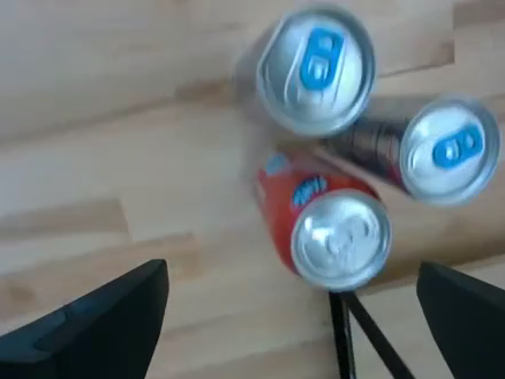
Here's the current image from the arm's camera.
Find the left/right offset of the silver-topped can at column 304, row 74 relative to the tips of the gripper. Answer in inches. Leave out the unit. Positive means right.
+0.3
How far away along the pointing direction is the silver-topped can at column 304, row 74 from the gripper fingertips in inches? Leave out the unit.
2.7
